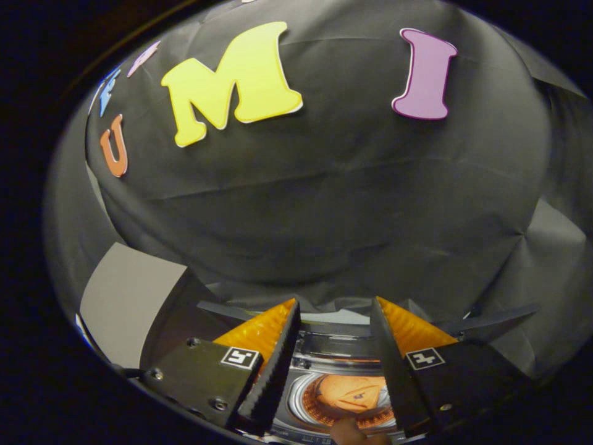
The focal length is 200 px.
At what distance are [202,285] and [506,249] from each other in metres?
0.724

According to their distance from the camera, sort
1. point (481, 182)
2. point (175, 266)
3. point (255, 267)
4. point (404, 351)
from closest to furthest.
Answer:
point (404, 351) < point (175, 266) < point (481, 182) < point (255, 267)

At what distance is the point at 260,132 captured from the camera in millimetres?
381

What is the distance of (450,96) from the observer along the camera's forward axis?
23.0cm

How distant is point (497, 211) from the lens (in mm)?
307

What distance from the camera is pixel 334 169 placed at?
1.400 ft

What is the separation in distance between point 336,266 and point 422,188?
41.3cm

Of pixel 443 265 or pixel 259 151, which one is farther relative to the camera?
pixel 443 265

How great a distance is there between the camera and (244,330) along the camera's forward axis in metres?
0.101

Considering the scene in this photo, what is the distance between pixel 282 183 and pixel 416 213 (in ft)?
1.184

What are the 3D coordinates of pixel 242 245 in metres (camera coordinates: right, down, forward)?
(-0.191, 0.088, 0.674)

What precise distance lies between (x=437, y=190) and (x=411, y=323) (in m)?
0.448

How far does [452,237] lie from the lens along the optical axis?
1.492 ft

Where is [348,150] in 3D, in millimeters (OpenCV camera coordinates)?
(103, -176, 387)

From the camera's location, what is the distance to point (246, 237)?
0.640 metres

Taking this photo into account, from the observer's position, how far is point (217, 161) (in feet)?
1.491

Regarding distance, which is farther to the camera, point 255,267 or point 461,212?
point 255,267
